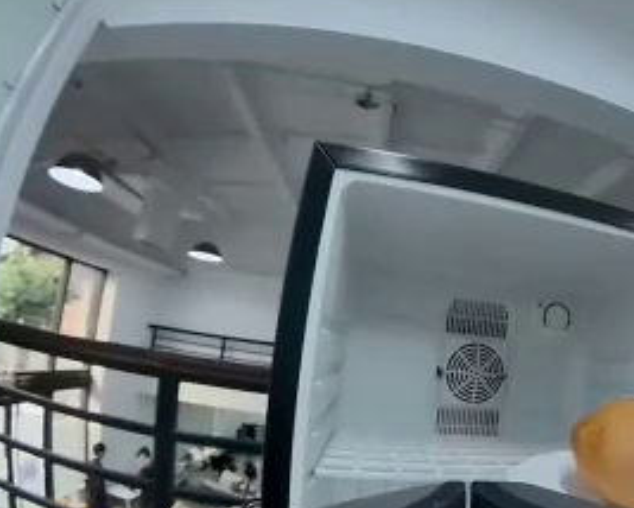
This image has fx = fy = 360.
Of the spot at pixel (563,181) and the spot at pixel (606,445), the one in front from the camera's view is the spot at pixel (606,445).
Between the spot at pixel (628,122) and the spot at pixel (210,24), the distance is 174 centimeters.
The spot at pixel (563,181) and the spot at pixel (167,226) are 429 centimeters apart.
